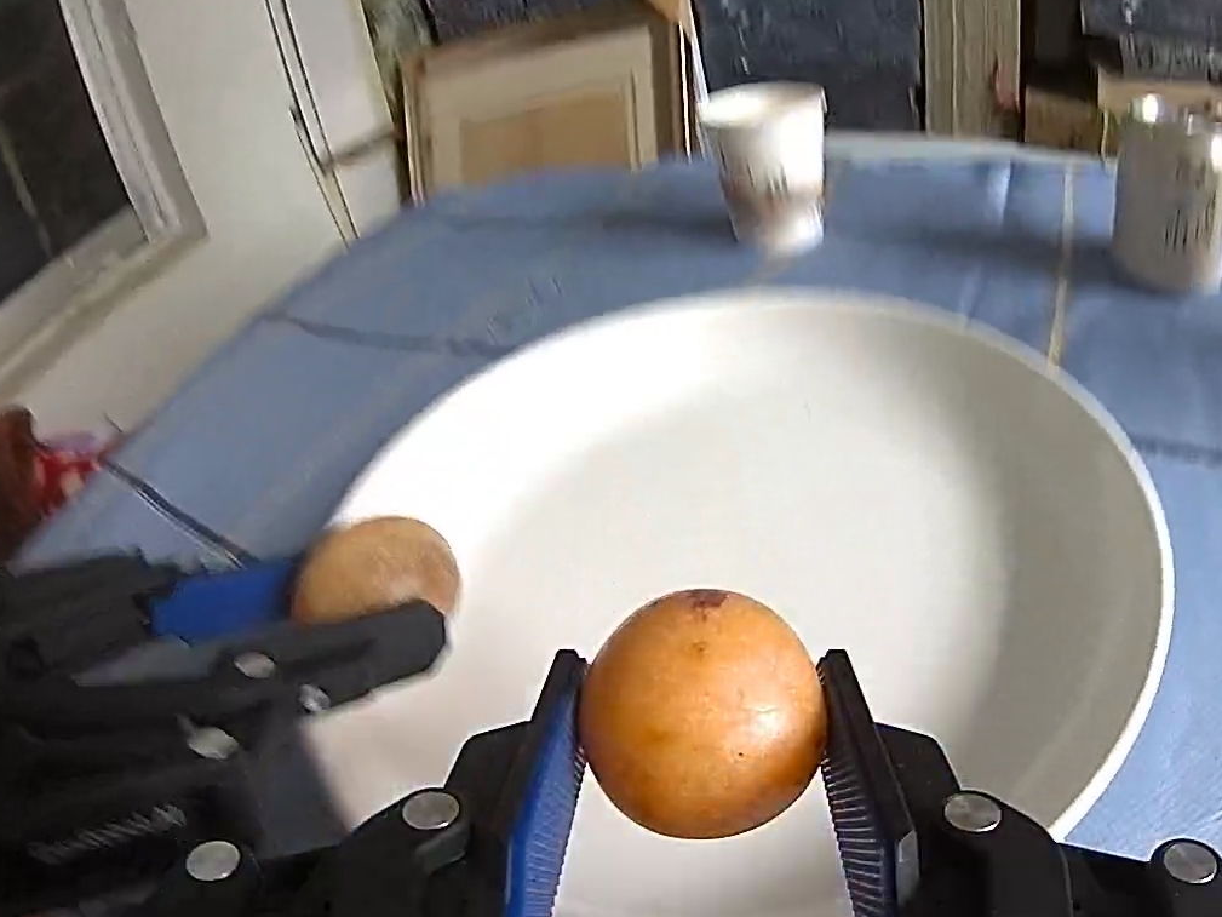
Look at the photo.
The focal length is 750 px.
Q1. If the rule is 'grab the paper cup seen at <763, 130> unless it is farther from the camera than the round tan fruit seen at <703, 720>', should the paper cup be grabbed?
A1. no

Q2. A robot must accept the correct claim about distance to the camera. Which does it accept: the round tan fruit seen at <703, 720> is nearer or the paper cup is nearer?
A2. the round tan fruit is nearer

